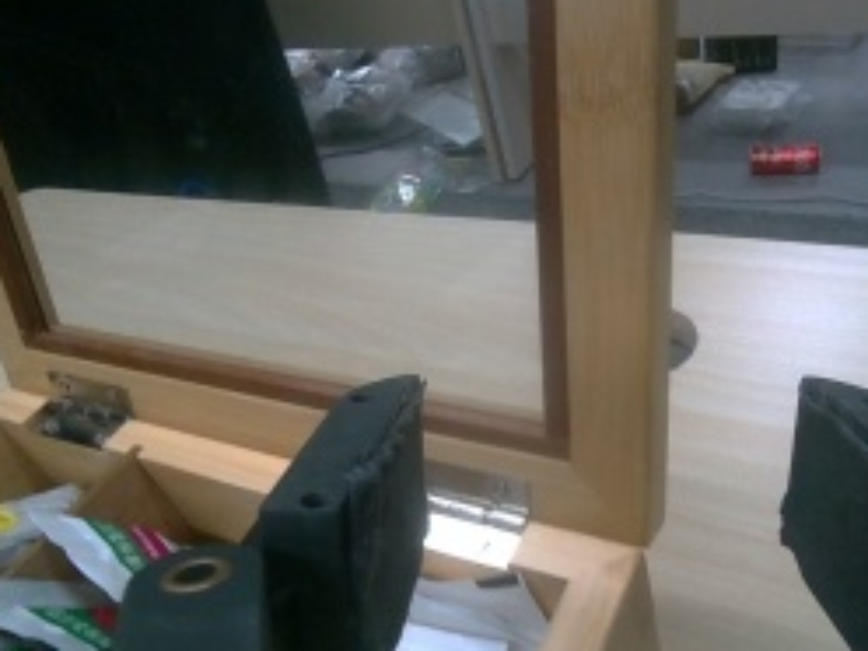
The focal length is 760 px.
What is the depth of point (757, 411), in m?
0.287
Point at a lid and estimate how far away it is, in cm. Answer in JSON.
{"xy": [169, 292], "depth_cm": 21.8}
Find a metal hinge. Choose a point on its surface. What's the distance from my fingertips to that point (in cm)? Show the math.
Where the fingertips would meet: pixel (597, 422), depth ≈ 11.2 cm
Metal hinge: pixel (89, 407), depth ≈ 23.7 cm
Ahead = object depth - fingertip depth = 23.7 - 11.2 = 12.5 cm
Right of the fingertips ≈ -14.9 cm
Down from the fingertips ≈ 0.3 cm
Straight-line distance = √(ahead² + right² + down²) = √(12.5² + (-14.9)² + 0.3²) = 19.5 cm
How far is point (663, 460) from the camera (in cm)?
16.4
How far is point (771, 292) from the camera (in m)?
0.338
